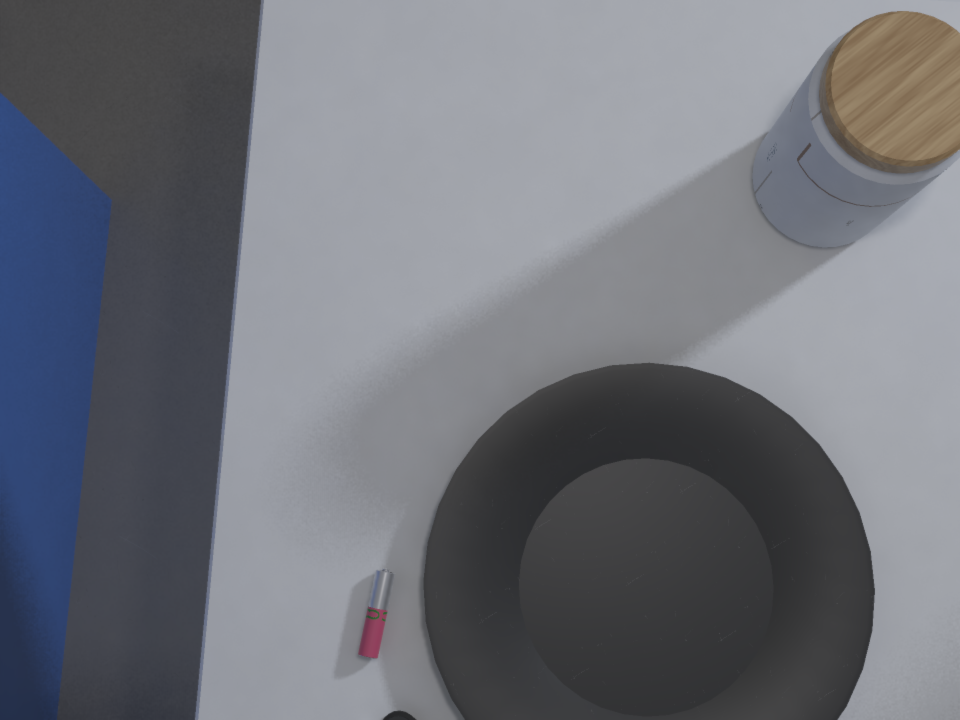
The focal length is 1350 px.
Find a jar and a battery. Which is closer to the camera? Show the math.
Jar: at (863, 130), depth ≈ 58.2 cm
Battery: at (376, 613), depth ≈ 69.0 cm
Depths: 58.2 < 69.0
Answer: jar
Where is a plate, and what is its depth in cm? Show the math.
Location: (648, 558)
Edges: (428, 541), (867, 541)
Span in pixels = 867 - 428 = 439 px
Physical span ≈ 22.4 cm
Distance = focal length * physical span / span in pixels = 1350 * 22.4 / 439 = 68.9 cm
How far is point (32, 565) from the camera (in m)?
1.201
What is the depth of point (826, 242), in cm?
71.2
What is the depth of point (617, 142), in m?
0.737
